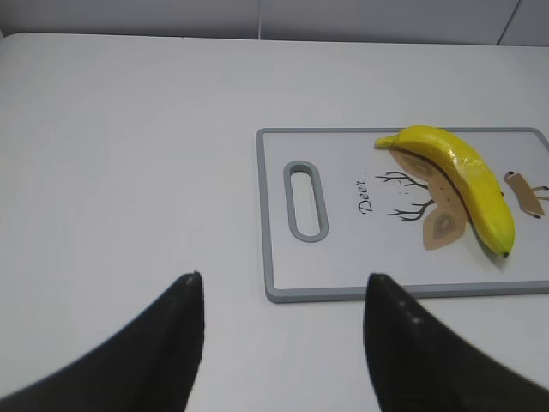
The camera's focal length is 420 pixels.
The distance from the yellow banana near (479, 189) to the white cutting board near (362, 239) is 131 mm.
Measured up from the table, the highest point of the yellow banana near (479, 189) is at 36 mm.
